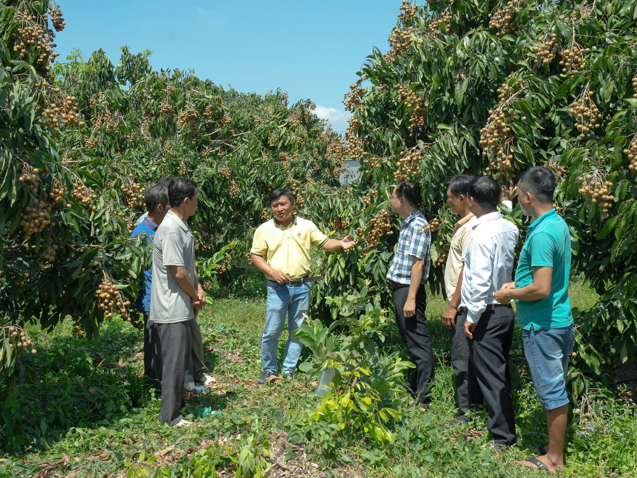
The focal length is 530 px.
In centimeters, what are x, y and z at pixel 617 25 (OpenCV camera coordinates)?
(221, -157, 395)

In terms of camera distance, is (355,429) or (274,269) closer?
(355,429)

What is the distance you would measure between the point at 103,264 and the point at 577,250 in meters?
3.40

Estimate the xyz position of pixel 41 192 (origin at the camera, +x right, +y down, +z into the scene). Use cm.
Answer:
(-173, -29, 330)

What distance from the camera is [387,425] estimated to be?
3305 millimetres

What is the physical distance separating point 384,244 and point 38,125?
3.21 m

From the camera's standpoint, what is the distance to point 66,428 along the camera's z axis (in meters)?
3.75

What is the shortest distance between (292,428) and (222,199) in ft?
20.4

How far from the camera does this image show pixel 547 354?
319 centimetres

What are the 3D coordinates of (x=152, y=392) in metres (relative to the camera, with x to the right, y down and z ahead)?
(-1.34, 1.23, 4.26)

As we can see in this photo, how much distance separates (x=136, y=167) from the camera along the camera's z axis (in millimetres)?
7890

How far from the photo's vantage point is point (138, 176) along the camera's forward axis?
749cm

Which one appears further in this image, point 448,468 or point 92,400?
point 92,400

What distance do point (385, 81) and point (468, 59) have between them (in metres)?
1.15

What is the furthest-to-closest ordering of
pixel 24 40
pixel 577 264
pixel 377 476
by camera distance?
pixel 577 264, pixel 24 40, pixel 377 476

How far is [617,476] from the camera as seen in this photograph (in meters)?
3.25

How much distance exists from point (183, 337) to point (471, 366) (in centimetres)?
210

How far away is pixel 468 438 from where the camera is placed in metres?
3.68

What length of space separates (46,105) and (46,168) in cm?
45

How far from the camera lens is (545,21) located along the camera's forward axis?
4167 millimetres

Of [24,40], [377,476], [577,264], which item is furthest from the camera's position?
[577,264]

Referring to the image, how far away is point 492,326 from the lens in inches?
138

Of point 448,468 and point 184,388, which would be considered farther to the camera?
point 184,388
